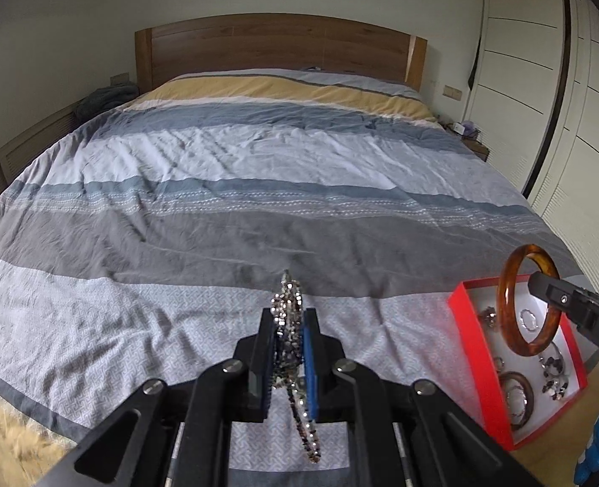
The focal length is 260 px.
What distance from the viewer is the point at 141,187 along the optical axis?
0.41 meters

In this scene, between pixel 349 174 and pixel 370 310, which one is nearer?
pixel 370 310

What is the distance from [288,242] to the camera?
1.115ft

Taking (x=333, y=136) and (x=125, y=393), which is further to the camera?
(x=333, y=136)

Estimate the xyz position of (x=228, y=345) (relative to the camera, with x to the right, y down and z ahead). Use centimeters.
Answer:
(-6.6, 9.5, 22.4)

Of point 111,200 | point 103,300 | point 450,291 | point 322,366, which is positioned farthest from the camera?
point 111,200

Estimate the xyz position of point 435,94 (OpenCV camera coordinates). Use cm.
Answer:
(99.0, -107.3, 145.6)

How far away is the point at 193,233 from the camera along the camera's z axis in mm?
334

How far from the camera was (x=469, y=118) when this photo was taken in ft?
4.91

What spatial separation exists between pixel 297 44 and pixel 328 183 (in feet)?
4.22

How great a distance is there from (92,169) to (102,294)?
450 mm

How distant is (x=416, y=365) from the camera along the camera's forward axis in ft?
0.72

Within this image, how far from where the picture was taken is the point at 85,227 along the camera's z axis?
32.3 centimetres

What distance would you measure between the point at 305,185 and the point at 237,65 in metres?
1.30

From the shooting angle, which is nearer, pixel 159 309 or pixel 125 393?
pixel 125 393

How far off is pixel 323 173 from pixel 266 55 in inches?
48.66

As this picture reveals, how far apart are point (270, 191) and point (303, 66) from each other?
1299mm

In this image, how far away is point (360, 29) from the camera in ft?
3.73

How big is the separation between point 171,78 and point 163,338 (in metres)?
1.68

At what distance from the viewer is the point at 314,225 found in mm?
370

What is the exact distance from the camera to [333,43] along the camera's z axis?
3.953 feet

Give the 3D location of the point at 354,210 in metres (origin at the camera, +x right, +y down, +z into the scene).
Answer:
(0.088, -0.054, 0.411)

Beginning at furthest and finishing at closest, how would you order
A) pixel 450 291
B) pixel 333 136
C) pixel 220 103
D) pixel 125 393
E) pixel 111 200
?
pixel 220 103 → pixel 333 136 → pixel 111 200 → pixel 450 291 → pixel 125 393
